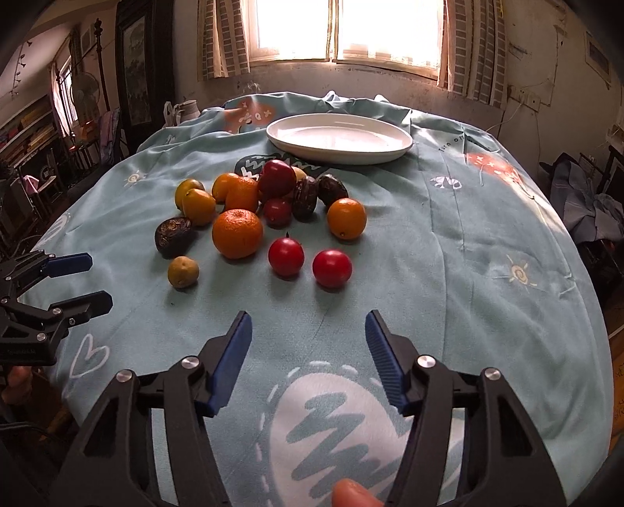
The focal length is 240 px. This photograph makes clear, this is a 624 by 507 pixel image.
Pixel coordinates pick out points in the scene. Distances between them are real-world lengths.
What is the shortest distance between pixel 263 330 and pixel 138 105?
192.1cm

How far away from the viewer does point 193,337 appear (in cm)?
15.1

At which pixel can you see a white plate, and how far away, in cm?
[338,137], 40.9 cm

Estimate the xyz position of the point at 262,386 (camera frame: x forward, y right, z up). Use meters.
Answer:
(0.127, -0.028, -0.080)

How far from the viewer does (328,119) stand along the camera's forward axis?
0.46m

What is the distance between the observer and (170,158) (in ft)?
1.23

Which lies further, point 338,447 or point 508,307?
point 508,307

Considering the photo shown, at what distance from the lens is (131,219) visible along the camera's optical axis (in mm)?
257

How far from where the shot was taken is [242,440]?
0.324ft

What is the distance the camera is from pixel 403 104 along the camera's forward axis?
95.2cm

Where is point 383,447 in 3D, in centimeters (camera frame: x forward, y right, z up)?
(9.3, 4.0, -10.4)

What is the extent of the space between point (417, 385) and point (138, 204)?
37.7cm

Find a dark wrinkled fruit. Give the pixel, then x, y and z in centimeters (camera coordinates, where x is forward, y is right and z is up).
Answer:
(172,236), at (20.3, -13.0, 1.7)

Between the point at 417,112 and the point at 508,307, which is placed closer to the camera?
the point at 508,307

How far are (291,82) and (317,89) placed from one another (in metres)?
0.15

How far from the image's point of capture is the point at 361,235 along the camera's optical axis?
225 mm

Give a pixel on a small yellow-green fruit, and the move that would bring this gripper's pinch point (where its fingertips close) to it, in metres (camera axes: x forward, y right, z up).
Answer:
(182, 271), offset (0.045, -0.103, 0.023)

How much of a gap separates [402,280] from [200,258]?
180 mm

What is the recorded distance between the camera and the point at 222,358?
7.8 cm

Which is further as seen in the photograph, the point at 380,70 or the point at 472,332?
the point at 380,70
